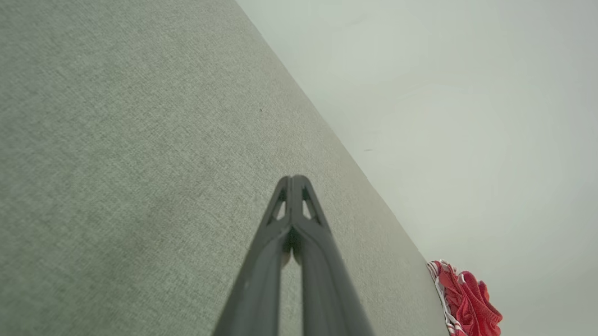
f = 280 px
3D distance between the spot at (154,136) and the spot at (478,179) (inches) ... 29.2
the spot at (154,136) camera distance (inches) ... 5.8
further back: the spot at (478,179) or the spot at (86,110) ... spot at (478,179)
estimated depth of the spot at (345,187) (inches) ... 13.3
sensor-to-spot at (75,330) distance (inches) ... 3.7
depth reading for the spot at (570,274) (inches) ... 32.0
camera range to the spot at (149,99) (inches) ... 6.1
